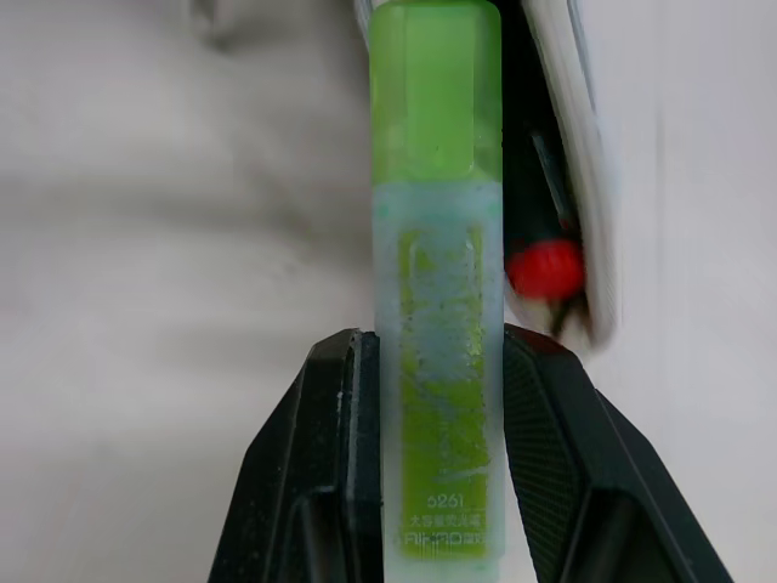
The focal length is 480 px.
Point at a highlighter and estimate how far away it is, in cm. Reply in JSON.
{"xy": [435, 244], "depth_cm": 8.8}
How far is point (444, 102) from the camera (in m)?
0.086
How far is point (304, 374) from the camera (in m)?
0.073
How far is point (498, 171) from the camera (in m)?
0.089
